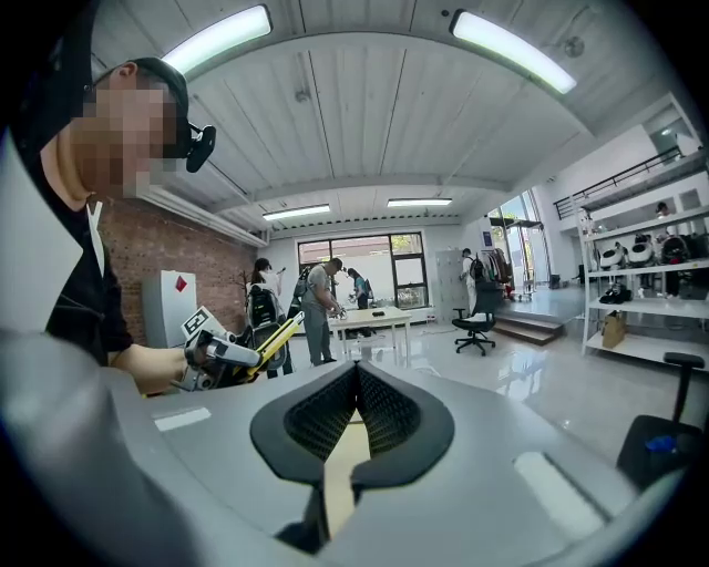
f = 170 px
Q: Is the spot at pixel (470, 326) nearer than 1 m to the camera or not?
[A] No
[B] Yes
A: A
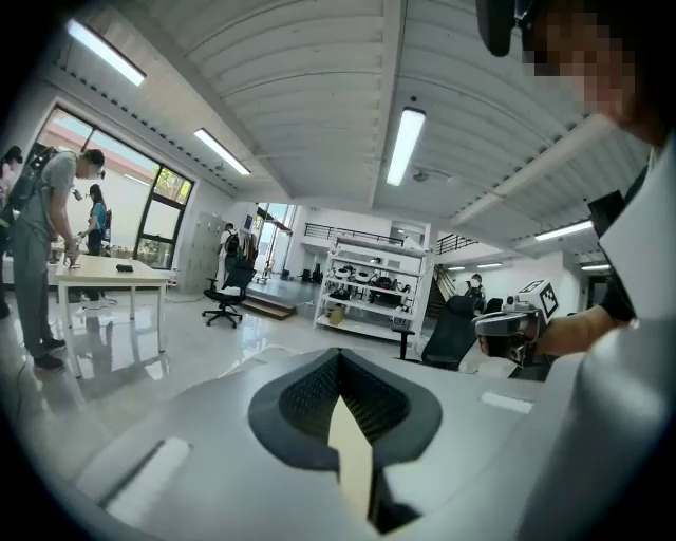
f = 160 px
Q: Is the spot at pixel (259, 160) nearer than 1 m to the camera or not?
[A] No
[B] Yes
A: A
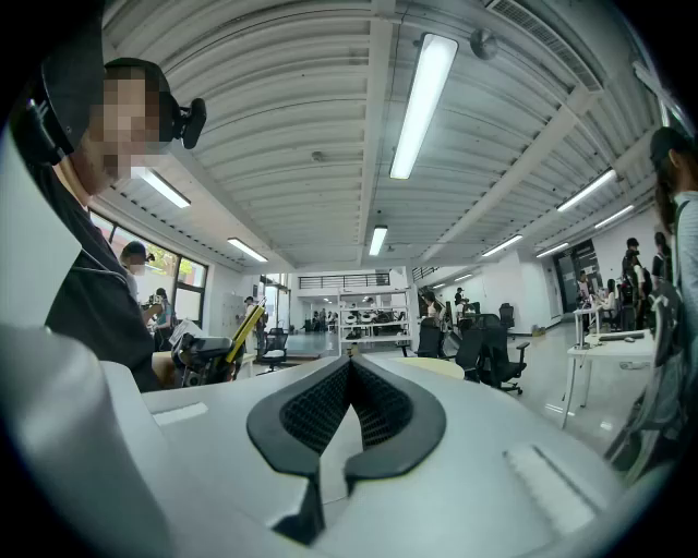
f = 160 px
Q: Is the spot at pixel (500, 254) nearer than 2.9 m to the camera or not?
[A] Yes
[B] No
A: B
